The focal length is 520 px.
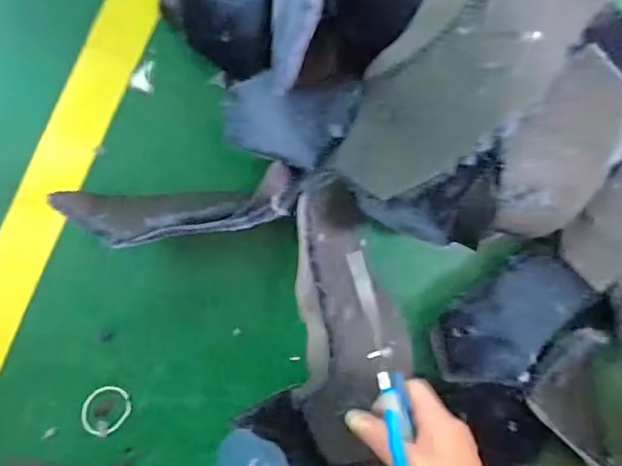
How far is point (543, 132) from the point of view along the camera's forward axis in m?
0.410

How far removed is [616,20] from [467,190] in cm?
23.1

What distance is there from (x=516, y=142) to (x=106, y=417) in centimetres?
41.9

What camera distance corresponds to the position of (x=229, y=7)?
17.06 inches

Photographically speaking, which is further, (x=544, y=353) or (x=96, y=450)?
(x=544, y=353)

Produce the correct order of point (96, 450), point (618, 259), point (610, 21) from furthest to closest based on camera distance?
point (618, 259) → point (610, 21) → point (96, 450)

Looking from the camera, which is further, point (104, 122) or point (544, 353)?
point (544, 353)

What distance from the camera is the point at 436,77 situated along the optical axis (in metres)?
0.401

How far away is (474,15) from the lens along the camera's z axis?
38.5 cm

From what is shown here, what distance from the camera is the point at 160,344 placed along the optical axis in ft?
1.580

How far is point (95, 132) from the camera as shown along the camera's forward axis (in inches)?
17.86

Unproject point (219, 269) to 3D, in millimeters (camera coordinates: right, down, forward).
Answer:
(-94, 36, 500)

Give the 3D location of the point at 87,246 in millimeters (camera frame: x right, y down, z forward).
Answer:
(-206, 12, 446)

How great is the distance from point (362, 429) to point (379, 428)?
0.012 m

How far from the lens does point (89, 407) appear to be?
0.453 meters

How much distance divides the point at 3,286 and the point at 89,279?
0.251 ft

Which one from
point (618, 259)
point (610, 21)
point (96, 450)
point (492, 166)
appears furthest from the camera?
point (618, 259)

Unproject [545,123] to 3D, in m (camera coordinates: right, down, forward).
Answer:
(0.166, -0.079, 0.408)

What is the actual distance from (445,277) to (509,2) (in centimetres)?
25.5

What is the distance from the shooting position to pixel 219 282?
1.643ft

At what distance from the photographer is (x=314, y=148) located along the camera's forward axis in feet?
1.453

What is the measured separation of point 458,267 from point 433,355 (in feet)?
0.302

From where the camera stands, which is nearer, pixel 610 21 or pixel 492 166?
pixel 492 166
